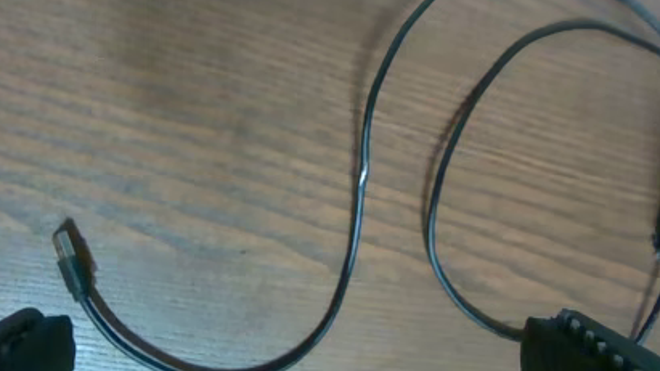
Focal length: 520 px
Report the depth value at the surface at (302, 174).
Approximately 30.0 cm.
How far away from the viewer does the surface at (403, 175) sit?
Approximately 32.2 cm.
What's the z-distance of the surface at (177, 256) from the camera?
Approximately 27.8 cm.
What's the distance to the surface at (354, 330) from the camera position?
Approximately 31.4 cm.
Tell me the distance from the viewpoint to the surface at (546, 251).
Approximately 35.9 cm.
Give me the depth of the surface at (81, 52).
Approximately 25.9 cm.
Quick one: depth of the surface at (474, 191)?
Approximately 34.0 cm.
